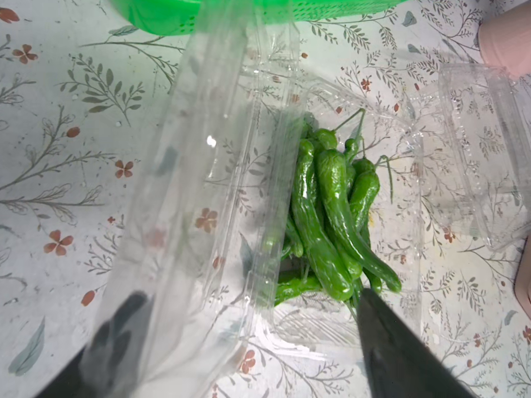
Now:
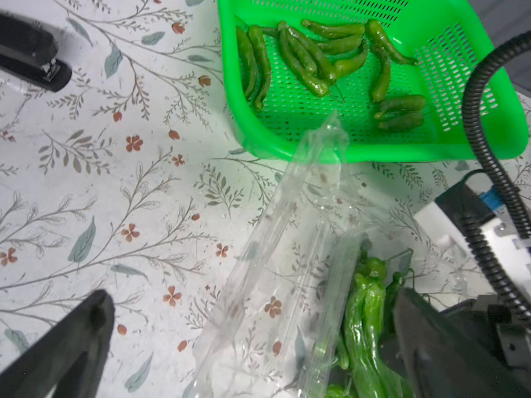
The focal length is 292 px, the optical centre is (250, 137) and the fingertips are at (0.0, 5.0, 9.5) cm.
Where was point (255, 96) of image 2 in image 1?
out of view
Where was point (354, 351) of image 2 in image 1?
[306, 228]
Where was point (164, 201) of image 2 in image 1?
[13, 118]
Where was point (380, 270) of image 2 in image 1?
[331, 140]
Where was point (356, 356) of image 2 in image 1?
[310, 232]
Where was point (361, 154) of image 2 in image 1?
out of view
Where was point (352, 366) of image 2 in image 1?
[307, 246]
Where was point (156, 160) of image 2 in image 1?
out of view
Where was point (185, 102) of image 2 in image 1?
out of view
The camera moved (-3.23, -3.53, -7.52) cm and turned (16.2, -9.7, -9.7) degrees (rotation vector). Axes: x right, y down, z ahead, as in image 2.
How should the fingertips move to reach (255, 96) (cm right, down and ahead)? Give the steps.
Match in image 1: out of view, so can't triangulate
Estimated depth ≈ 34.3 cm
Right of the camera ≈ 0.5 cm
Down from the camera ≈ -4.6 cm
Offset = (right, down, depth) - fingertips = (0.5, -4.6, 34.3) - (0.0, 5.0, 9.5) = (0.5, -9.6, 24.8) cm
Is that point where the fingertips would close? no
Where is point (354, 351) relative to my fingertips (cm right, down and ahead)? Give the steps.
Match in image 1: (306, 228)
Lens distortion: small, but non-square pixels can throw off triangulation
Estimated depth ≈ 25.0 cm
Right of the camera ≈ 8.9 cm
Down from the camera ≈ 17.2 cm
Offset = (right, down, depth) - fingertips = (8.9, 17.2, 25.0) - (0.0, 5.0, 9.5) = (8.9, 12.2, 15.5) cm
Is that point where the fingertips would close? no
